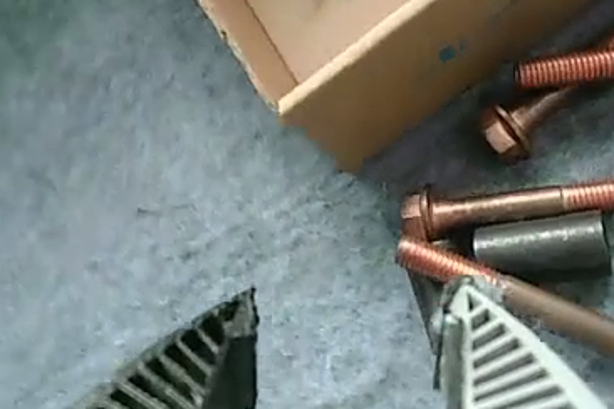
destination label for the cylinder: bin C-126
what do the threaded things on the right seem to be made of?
metal, with a coppery look
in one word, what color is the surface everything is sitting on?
grey
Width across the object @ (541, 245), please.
1.5cm
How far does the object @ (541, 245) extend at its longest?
3.4cm
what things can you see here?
there are some copper-colored bolts, a dark grey cylinder, part of a tan box and two ribbed gripper fingers.
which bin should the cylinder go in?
bin C-126
